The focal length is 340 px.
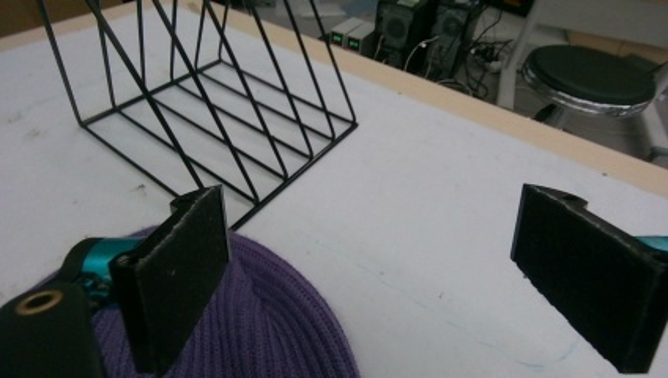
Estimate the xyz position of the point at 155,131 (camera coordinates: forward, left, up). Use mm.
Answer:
(302, 159, 50)

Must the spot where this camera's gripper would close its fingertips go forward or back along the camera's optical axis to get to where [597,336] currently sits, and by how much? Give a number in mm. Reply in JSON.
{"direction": "back", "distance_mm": 39}

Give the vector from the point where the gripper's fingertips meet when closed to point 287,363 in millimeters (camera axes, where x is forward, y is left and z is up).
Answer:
(64, 33, -84)

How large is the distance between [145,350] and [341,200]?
0.20 m

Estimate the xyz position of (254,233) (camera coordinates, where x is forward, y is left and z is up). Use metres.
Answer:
(0.235, 0.055, -0.031)

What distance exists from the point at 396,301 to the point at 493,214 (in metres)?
0.11

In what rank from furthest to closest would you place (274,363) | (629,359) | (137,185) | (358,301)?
(137,185), (358,301), (274,363), (629,359)

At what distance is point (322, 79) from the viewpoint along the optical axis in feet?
1.24

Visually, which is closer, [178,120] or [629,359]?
[629,359]

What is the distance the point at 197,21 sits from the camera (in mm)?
470

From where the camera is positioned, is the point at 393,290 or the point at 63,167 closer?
the point at 393,290

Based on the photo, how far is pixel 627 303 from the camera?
0.07m

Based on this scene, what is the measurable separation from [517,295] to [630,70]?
3.583 feet

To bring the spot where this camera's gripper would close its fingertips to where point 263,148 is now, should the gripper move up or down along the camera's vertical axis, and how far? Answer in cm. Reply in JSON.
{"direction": "up", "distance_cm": 4.0}

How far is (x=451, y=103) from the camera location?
39.4 centimetres

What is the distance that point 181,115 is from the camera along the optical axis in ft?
1.03

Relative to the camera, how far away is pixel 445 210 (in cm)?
25.8

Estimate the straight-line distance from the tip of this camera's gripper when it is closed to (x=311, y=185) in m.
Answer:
0.16

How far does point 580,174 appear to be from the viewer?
0.962ft

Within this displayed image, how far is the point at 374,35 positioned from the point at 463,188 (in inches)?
56.01

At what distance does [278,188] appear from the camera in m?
0.26

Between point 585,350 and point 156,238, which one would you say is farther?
point 585,350

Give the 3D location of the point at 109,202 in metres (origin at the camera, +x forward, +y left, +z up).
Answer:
(0.246, 0.163, -0.010)

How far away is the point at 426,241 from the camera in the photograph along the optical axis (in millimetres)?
238

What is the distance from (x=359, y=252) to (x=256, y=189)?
0.09m

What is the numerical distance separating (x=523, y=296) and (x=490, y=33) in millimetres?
2380

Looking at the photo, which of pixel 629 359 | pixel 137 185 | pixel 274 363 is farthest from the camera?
pixel 137 185
